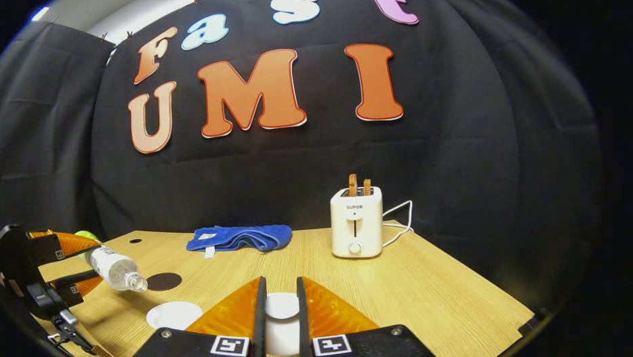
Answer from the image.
[INFO] nearer to lens (the wooden table at (x=425, y=300) / the cream toaster at (x=356, y=222)): The wooden table.
[INFO] depth to the dark round coaster at (x=162, y=282): 330 mm.
[INFO] the folded blue towel at (x=239, y=237) distance from viewpoint: 557 mm.
